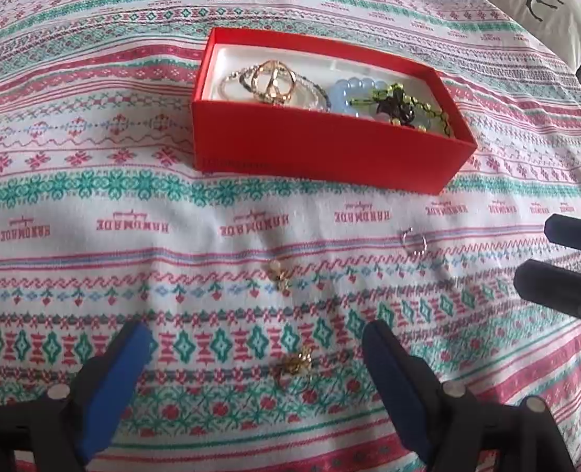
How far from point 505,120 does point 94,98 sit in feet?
1.393

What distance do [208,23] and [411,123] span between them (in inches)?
8.29

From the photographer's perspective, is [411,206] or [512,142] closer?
[411,206]

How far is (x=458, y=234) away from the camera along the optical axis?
20.8 centimetres

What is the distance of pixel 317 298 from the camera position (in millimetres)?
168

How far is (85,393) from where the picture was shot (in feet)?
0.206

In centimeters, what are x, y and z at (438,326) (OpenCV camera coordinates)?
(9.1, 5.3, 17.6)

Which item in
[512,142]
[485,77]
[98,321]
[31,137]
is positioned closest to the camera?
[98,321]

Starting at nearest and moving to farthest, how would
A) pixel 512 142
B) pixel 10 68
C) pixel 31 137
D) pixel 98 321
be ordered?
pixel 98 321
pixel 31 137
pixel 10 68
pixel 512 142

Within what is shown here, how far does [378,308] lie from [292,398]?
0.066m

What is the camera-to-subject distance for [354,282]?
0.573ft

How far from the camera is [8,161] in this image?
0.460ft

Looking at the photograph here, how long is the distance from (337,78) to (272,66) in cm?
4.7

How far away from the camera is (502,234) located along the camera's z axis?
0.222m

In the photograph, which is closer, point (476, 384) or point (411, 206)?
point (476, 384)

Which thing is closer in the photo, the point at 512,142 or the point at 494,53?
the point at 512,142

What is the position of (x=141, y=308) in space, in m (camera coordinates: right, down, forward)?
(-0.071, 0.035, 0.140)

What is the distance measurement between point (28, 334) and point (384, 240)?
0.212 m

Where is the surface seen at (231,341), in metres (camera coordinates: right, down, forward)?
(-0.028, 0.050, 0.146)

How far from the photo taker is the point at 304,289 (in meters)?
0.170

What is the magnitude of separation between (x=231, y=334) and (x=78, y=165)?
130 mm

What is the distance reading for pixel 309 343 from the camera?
156mm

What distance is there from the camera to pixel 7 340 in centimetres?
11.1
